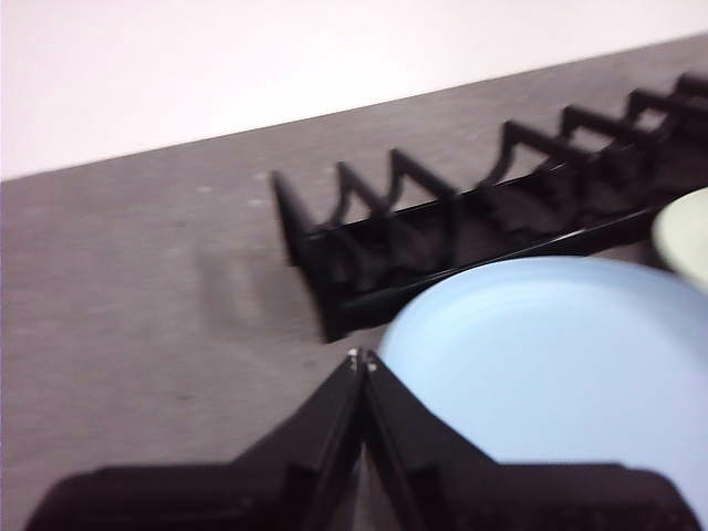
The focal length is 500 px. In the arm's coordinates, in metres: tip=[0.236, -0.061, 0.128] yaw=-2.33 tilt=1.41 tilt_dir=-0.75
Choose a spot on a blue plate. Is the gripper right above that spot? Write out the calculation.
Blue plate: pixel (559, 360)
Going straight down, the gripper lands: below the image
Error right in the image ~ 0.103 m
Error up in the image ~ 0.134 m
Image right, in the arm's axes = (cos(yaw), sin(yaw)) = (cos(-2.33), sin(-2.33)) = (-0.688, -0.725)
Image up, in the arm's axes = (-sin(yaw), cos(yaw)) = (0.725, -0.688)
Move = error right * image right + error up * image up = 0.103 * (-0.688, -0.725) + 0.134 * (0.725, -0.688) = (0.026, -0.167) m
Goal = tip + move = (0.236, -0.061) + (0.026, -0.167) = (0.262, -0.228) m
Length of the move = sqrt(0.026**2 + (-0.167)**2) = 0.169 m
Lined up (within 0.02 m)? 0.169 >= 0.02, so no
